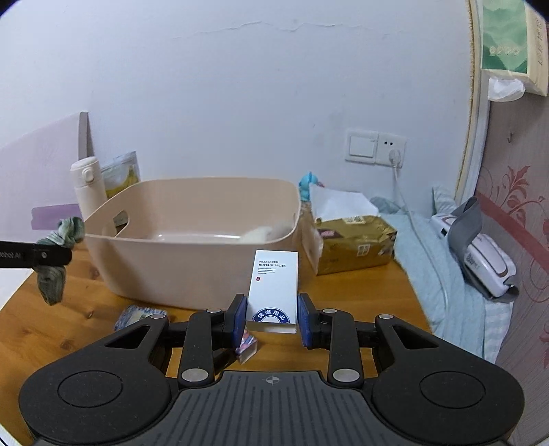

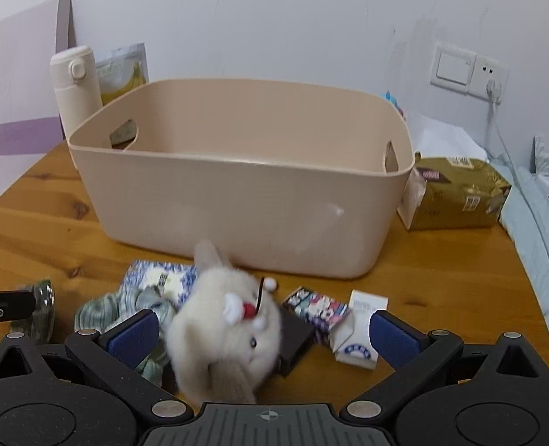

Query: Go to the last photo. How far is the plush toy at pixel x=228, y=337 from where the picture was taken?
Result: Approx. 0.175m
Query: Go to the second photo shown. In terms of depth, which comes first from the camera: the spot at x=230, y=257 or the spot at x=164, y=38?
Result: The spot at x=230, y=257
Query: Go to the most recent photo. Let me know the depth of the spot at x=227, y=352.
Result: Approx. 0.173m
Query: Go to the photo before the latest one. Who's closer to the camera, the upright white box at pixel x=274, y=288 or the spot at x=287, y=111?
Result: The upright white box at pixel x=274, y=288
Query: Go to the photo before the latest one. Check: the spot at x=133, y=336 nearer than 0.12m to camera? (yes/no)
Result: Yes
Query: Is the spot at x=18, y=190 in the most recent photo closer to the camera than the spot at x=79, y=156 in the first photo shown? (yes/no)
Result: Yes
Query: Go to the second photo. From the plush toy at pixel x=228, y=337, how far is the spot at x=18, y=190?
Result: Approx. 0.443m
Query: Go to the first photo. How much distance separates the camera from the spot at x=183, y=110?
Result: Approx. 0.600m
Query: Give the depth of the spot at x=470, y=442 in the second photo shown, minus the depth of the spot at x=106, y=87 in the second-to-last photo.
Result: -0.510m
